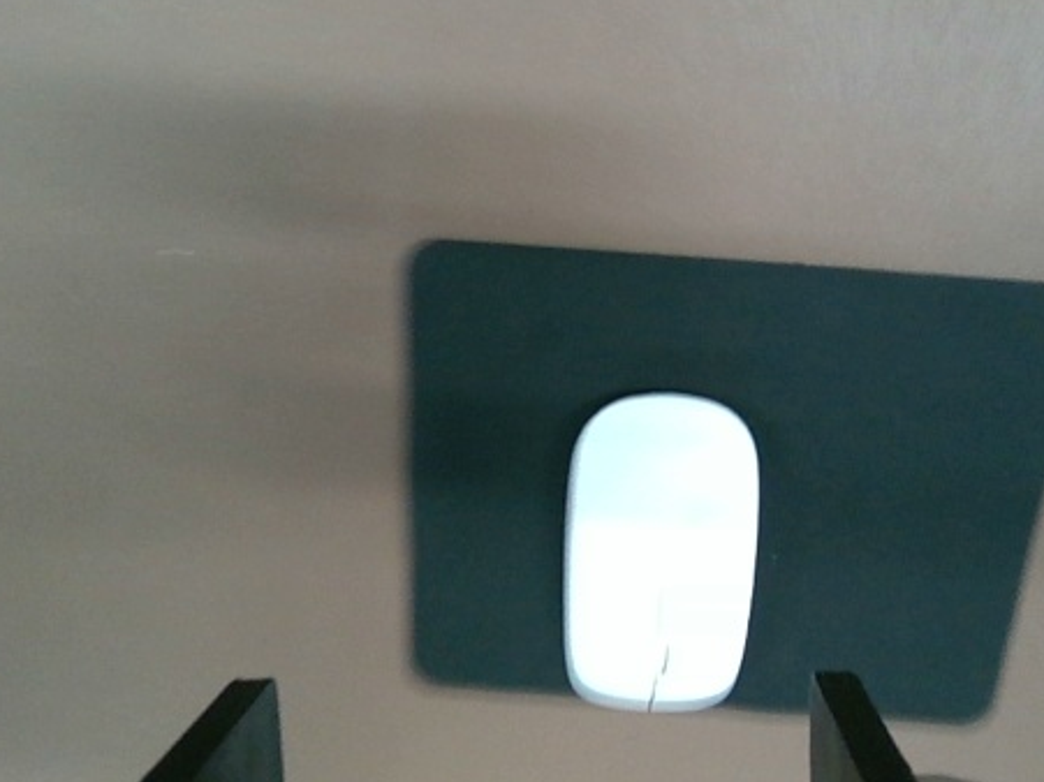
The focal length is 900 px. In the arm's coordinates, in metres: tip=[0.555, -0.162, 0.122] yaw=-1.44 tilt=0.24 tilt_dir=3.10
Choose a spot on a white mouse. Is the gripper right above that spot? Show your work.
White mouse: pixel (663, 470)
Where the gripper would land: (589, 423)
Error right in the picture ≈ 0.023 m
Error up in the picture ≈ -0.015 m
Picture right, in the arm's axes = (cos(yaw), sin(yaw)) = (cos(-1.44), sin(-1.44)) = (0.130, -0.991)
Picture up, in the arm's axes = (-sin(yaw), cos(yaw)) = (0.991, 0.130)
Move = error right · picture right + error up · picture up = 0.023 · (0.130, -0.991) + (-0.015) · (0.991, 0.130) = (-0.012, -0.025) m
Goal = tip + move = (0.555, -0.162) + (-0.012, -0.025) = (0.543, -0.187) m
Distance to move = √((-0.012)² + (-0.025)²) = 0.028 m
Lined up (within 0.02 m)? 0.028 ≥ 0.02, so no
